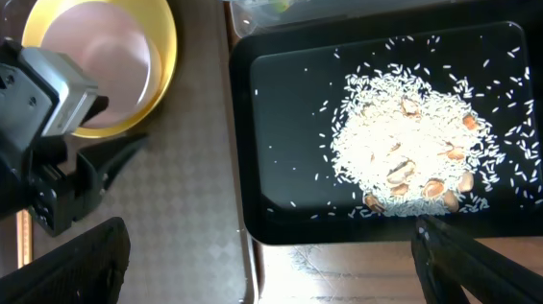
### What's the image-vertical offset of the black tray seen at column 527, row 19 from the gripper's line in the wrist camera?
In the tool frame, the black tray's up/down displacement from the approach line is 1.9 in up.

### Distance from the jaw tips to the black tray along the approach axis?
In the pointing direction, the distance still to close between the jaws and the black tray is 8.0 in.

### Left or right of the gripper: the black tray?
The black tray lies to the gripper's right.

